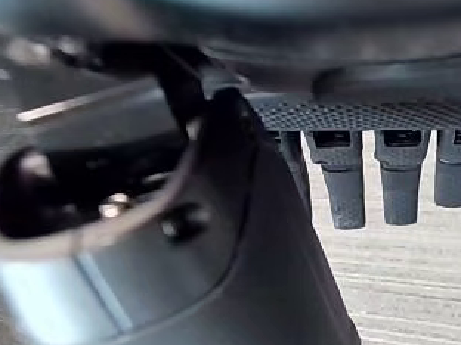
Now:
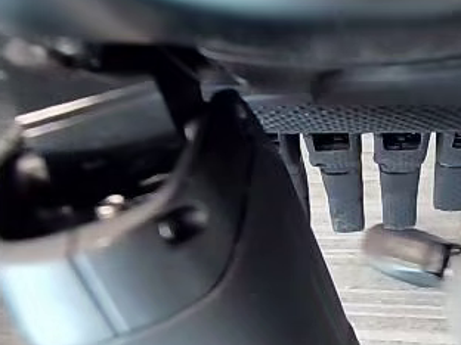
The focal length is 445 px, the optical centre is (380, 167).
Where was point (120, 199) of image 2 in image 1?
on the gripper
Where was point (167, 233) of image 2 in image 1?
on the gripper
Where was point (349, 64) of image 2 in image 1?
on the gripper
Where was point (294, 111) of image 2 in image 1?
on the gripper
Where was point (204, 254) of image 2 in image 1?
on the gripper
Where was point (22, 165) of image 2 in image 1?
on the gripper
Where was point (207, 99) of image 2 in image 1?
on the gripper
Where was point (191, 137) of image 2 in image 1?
on the gripper
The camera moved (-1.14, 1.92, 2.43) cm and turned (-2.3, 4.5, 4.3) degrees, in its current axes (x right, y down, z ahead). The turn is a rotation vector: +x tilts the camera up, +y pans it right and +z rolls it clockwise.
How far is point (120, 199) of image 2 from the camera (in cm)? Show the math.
Same point in image 1: it moves with the camera, so can't triangulate
Estimated depth ~ 5.2 cm
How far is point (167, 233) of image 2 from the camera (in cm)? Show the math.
Same point in image 1: it moves with the camera, so can't triangulate
Estimated depth ~ 4.7 cm
